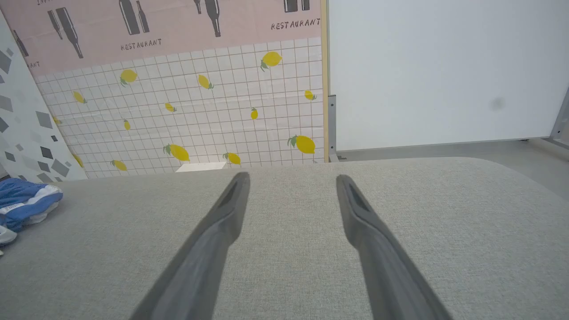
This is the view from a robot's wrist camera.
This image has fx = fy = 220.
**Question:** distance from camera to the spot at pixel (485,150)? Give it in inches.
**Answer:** 43.3 inches

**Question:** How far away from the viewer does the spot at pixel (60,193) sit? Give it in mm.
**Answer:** 393 millimeters

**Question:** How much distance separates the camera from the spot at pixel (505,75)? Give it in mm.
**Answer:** 932 millimeters

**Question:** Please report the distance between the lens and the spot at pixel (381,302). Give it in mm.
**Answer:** 61 millimeters

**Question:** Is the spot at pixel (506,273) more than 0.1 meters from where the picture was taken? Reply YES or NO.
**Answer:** YES

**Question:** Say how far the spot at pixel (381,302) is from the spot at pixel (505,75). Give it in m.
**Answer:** 1.345 meters

